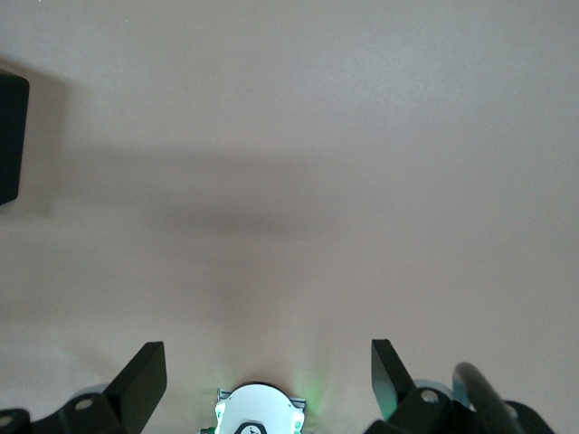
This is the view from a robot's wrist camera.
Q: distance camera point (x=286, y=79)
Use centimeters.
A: ~55.1 centimeters.
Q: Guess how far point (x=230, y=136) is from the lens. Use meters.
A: ~0.585 meters.
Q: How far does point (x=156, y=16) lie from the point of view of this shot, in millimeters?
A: ~541 millimeters.
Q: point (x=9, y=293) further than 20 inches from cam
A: Yes.
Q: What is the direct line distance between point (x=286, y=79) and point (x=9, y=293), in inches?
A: ~27.9 inches.
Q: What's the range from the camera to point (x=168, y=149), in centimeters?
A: ~60.1 centimeters.
